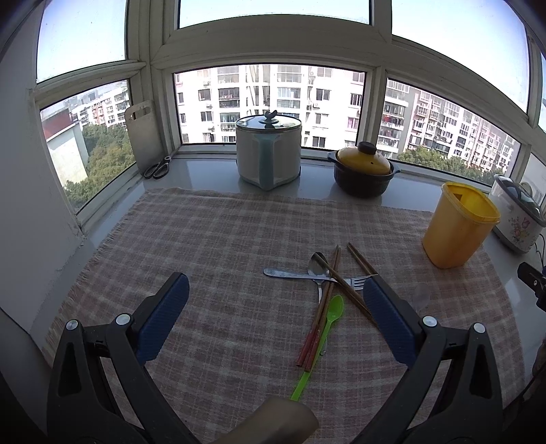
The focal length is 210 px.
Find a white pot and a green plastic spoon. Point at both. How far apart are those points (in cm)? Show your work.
White pot: pixel (270, 139), depth: about 42.2 cm
Green plastic spoon: pixel (336, 304), depth: about 27.3 cm
Difference across the image: about 30.3 cm
Depth difference = 42.2 - 27.3 = 14.9 cm
Straight-line distance = sqrt(difference across the image^2 + depth difference^2) = sqrt(30.3^2 + 14.9^2) = 33.8 cm
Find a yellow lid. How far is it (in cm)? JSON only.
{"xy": [362, 159], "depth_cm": 45.5}
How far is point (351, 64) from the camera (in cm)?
45.2
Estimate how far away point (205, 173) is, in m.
0.587
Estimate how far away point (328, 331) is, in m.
0.241
